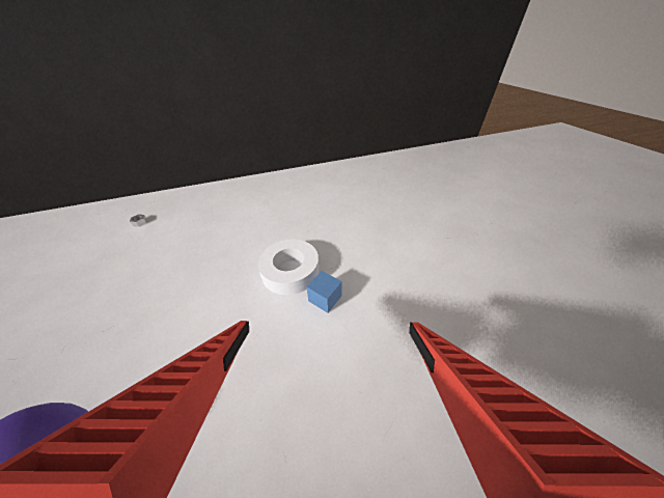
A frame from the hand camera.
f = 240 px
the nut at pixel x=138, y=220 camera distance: 32 cm
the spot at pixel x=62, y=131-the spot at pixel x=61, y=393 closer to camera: the spot at pixel x=61, y=393
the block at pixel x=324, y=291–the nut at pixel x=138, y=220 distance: 28 cm
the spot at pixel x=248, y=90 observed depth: 52 cm
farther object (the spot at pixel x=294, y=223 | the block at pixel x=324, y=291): the spot at pixel x=294, y=223
